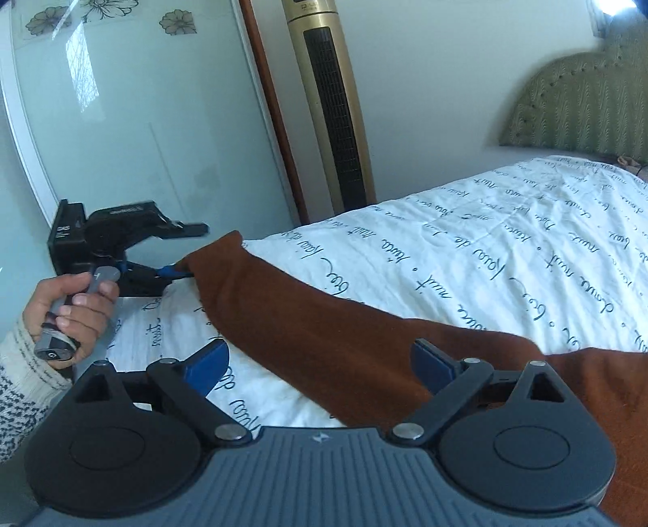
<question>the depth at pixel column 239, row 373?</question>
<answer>That's 9.4 in.</answer>
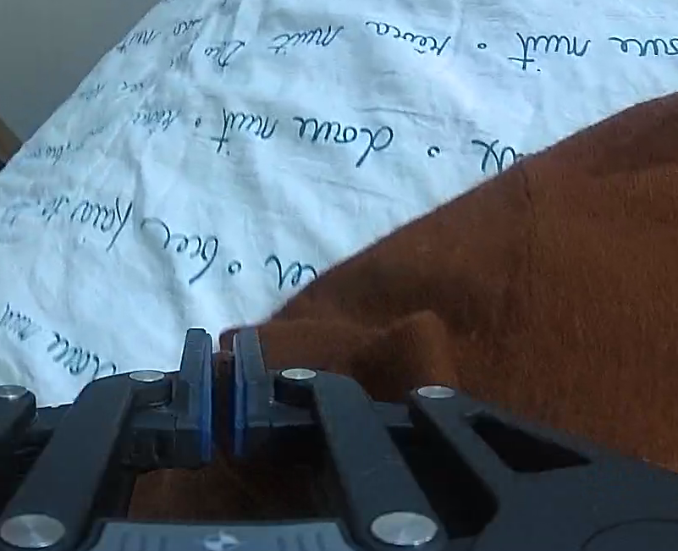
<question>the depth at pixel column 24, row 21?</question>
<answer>That's 32.5 in.</answer>
